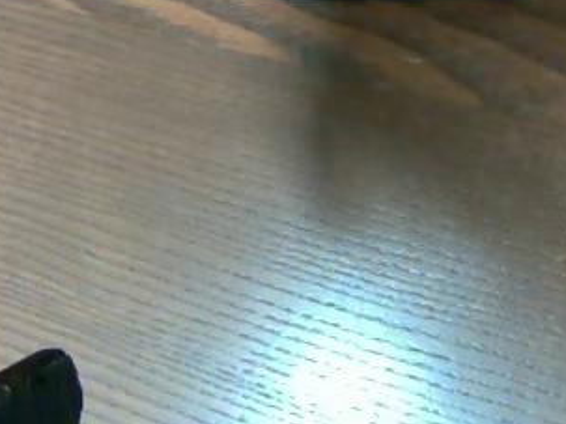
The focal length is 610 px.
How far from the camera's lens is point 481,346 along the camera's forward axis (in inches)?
7.38

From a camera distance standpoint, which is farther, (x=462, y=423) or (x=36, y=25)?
(x=36, y=25)

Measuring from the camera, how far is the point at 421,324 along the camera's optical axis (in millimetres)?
192

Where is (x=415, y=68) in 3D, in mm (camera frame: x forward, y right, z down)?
(186, 42, -45)

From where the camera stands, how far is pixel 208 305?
21.0 centimetres

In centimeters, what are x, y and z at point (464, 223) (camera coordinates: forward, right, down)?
(18.6, 5.7, 0.4)

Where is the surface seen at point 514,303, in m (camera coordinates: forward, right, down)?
(0.184, 0.072, 0.029)

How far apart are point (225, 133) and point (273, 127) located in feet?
0.05

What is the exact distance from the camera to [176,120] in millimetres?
208

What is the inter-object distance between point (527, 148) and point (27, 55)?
17.2 cm

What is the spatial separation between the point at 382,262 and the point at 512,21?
3.40 inches

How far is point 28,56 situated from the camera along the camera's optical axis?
8.67 inches

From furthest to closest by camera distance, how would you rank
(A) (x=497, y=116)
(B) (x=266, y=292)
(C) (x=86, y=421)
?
(C) (x=86, y=421), (B) (x=266, y=292), (A) (x=497, y=116)

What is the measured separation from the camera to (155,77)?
209 mm

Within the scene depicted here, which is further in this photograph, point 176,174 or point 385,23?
point 176,174

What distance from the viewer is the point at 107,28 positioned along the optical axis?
21.2 centimetres

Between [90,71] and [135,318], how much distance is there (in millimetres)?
85

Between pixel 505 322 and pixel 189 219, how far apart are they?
108 mm

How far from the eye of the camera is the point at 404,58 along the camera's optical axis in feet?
0.61

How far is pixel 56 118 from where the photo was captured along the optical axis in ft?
0.72

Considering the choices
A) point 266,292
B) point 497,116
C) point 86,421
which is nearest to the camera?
point 497,116

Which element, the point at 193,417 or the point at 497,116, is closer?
the point at 497,116

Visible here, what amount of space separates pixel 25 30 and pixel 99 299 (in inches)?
3.81
